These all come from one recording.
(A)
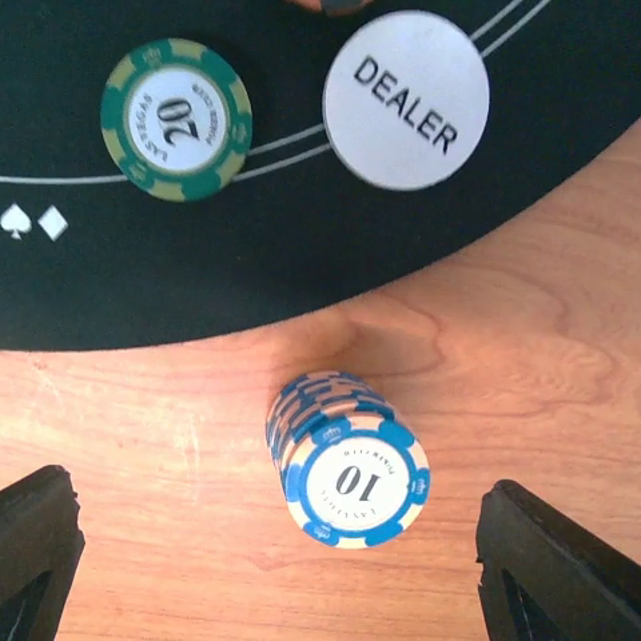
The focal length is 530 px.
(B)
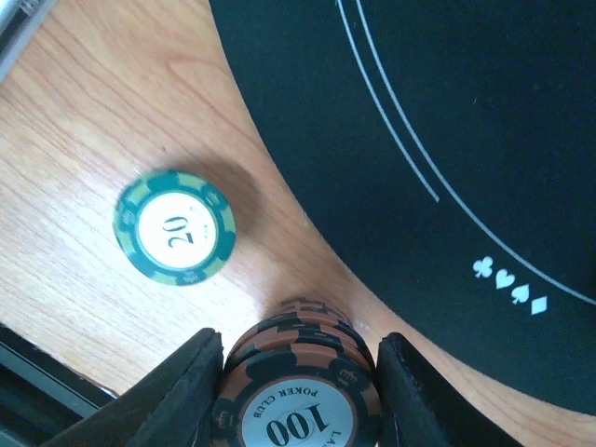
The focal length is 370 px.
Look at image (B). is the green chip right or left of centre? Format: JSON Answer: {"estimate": "left"}
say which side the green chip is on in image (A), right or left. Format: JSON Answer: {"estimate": "left"}
